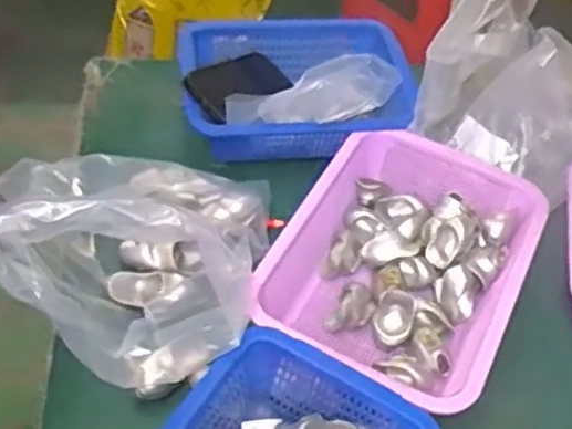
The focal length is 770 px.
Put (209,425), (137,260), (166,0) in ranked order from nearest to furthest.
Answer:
(209,425), (137,260), (166,0)

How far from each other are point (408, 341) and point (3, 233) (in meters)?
0.381

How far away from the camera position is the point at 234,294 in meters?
0.673

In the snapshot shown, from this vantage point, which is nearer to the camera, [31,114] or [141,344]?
[141,344]

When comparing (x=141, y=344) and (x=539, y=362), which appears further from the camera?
(x=539, y=362)

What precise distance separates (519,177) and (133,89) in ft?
1.551

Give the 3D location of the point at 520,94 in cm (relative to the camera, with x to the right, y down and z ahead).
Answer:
(24.7, -12.7, 80.3)

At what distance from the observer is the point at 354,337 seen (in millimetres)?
756

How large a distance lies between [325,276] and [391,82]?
0.244 m

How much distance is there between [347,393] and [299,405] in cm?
5.2

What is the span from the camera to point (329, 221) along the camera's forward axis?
79.6 centimetres

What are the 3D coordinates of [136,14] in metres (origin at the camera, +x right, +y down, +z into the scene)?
(-0.264, -0.354, 1.364)

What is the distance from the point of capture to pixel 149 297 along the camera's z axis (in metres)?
0.754

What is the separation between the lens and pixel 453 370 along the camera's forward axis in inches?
28.04

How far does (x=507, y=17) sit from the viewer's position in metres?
0.829

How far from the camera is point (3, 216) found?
0.580 meters

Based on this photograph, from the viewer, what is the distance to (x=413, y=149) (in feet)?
2.764

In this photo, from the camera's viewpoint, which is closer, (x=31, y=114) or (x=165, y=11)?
(x=165, y=11)

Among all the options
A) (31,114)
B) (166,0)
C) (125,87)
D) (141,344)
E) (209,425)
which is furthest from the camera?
(31,114)

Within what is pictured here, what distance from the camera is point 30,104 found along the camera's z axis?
1861 mm

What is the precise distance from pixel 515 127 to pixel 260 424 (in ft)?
1.363

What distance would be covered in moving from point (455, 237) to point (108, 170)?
1.162ft

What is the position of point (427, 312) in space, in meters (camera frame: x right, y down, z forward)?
(0.140, 0.097, 0.757)
